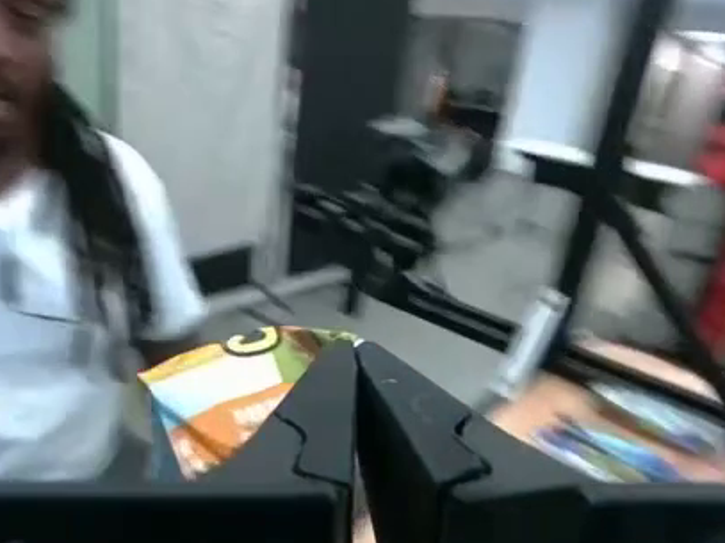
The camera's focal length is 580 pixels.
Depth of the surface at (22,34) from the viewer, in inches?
About 22.1 inches

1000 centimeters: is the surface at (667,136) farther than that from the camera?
No

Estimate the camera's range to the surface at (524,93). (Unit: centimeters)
About 525.6 centimeters

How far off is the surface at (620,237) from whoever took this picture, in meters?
About 0.732 meters

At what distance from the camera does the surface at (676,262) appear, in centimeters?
About 258.0 centimeters

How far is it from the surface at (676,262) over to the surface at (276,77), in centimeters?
About 188.1 centimeters

